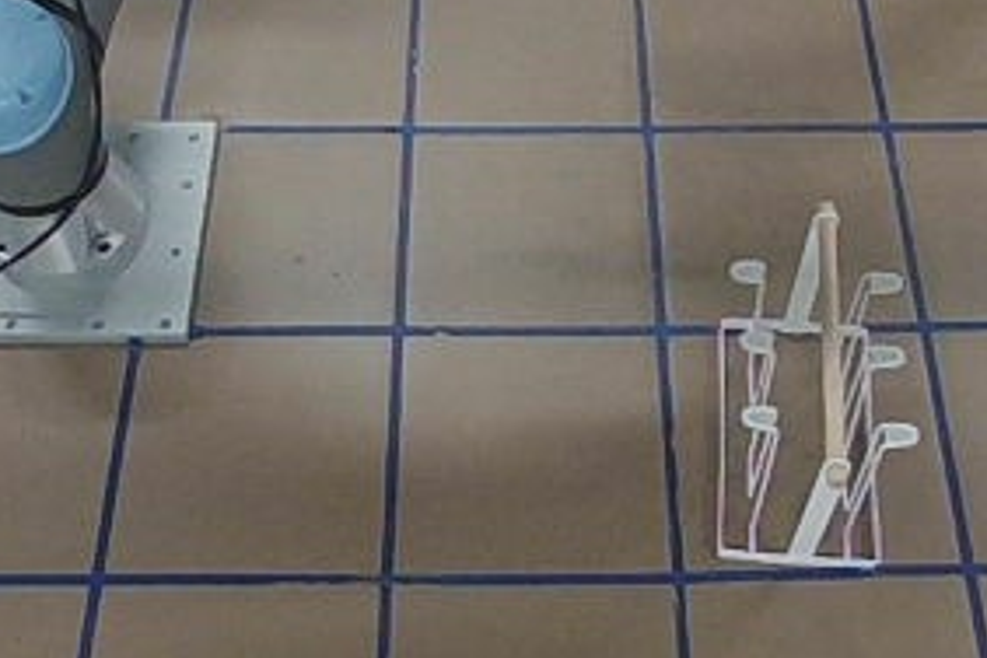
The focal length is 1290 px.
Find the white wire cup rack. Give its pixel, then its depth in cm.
(796, 432), 111.9 cm
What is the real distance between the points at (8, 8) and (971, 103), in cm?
90.8
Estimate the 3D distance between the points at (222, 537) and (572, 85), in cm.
58.5
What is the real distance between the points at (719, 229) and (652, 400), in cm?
19.9
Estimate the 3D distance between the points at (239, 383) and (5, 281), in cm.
24.4
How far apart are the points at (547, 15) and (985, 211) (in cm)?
49.5
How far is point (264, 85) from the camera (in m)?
1.327
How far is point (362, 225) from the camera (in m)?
1.240
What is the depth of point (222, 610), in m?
1.052
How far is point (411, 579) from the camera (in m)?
1.061
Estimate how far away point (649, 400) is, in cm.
114.3
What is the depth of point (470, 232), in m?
1.233
